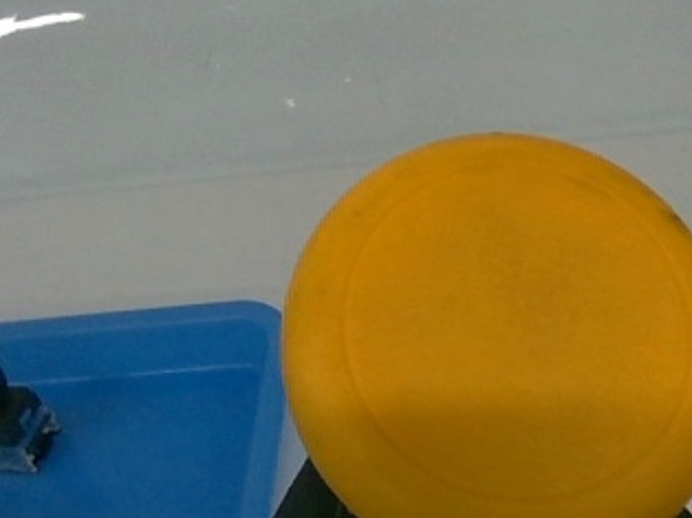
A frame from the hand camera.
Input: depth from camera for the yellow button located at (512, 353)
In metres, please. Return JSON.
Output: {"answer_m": 0.069}
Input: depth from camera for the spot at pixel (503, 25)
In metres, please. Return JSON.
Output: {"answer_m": 0.587}
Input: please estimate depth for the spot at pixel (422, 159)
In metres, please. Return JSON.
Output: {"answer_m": 0.076}
